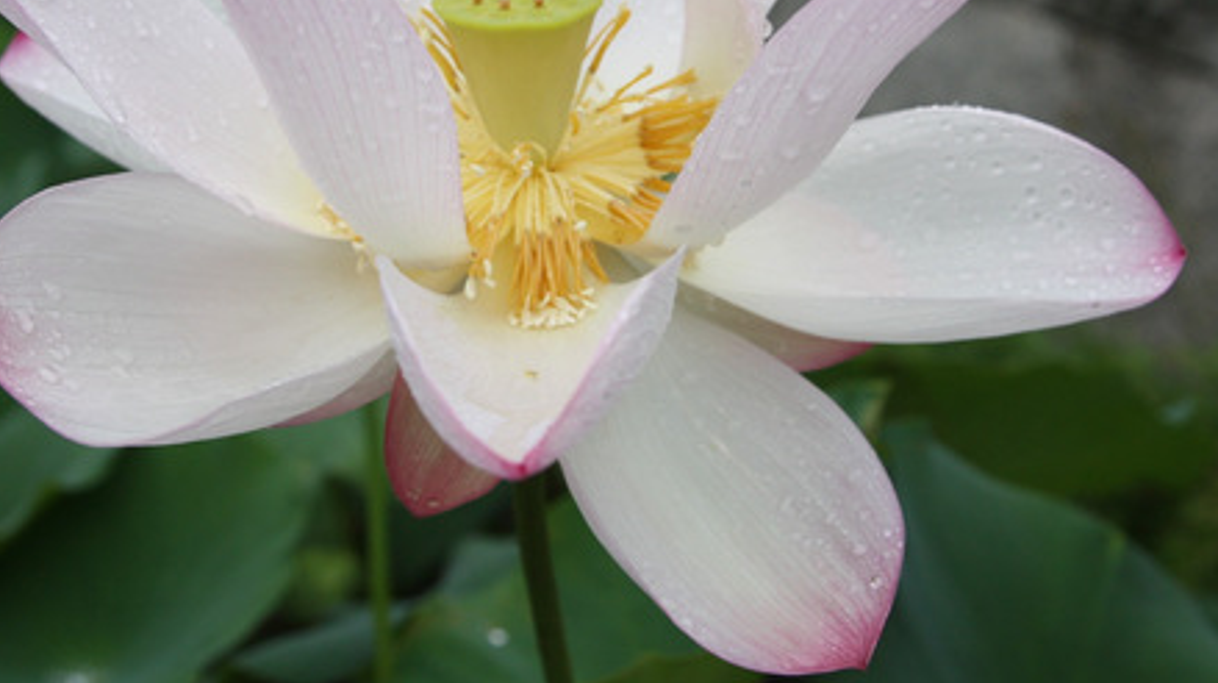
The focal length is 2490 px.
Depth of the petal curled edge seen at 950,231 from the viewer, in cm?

41.0

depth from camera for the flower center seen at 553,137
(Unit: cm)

44.4

